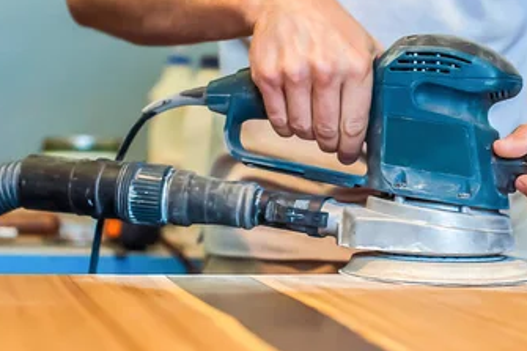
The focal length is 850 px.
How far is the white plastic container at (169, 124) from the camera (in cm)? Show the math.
Opposite edges: (175, 54), (159, 163)
True span ≈ 19.5 cm
Span in pixels = √((175 − 159)² + (163 − 54)²) = 110 px
Depth = focal length × true span / span in pixels = 850 × 19.5 / 110 = 150.7 cm
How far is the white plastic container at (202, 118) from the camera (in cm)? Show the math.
Opposite edges: (212, 54), (194, 170)
True span ≈ 19.1 cm
Span in pixels = √((212 − 194)² + (170 − 54)²) = 117 px
Depth = focal length × true span / span in pixels = 850 × 19.1 / 117 = 138.8 cm
